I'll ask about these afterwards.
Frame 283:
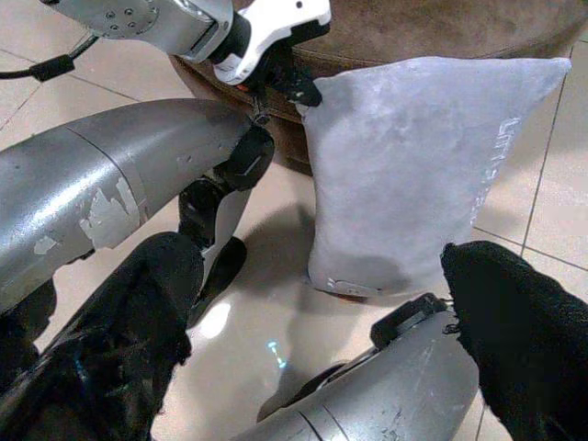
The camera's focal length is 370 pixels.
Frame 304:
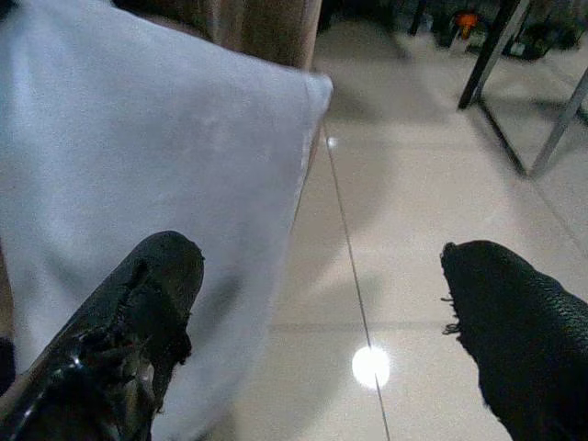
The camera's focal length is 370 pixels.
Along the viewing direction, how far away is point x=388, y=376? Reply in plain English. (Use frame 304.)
About 64.1 cm from the camera.

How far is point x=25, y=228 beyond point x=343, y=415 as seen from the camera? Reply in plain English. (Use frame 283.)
Something like 4.5 cm.

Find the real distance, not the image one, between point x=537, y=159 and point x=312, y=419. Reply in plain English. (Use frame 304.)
Somewhere around 87.4 cm.

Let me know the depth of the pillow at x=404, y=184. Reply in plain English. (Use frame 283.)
42.1 cm from the camera.

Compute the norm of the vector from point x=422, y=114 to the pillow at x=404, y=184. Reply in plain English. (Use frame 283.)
8.3 cm or so.

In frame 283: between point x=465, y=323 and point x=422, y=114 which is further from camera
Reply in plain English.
The more distant is point x=422, y=114.

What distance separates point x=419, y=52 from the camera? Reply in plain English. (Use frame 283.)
About 40.9 cm from the camera.

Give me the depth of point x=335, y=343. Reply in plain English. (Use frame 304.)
Point x=335, y=343 sits about 68.1 cm away.

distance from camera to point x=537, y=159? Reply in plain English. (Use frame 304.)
Estimated at 98.9 cm.

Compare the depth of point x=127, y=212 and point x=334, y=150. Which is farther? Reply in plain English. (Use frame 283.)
I think point x=334, y=150.

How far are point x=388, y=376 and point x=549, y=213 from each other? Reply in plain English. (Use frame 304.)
About 63.1 cm apart.

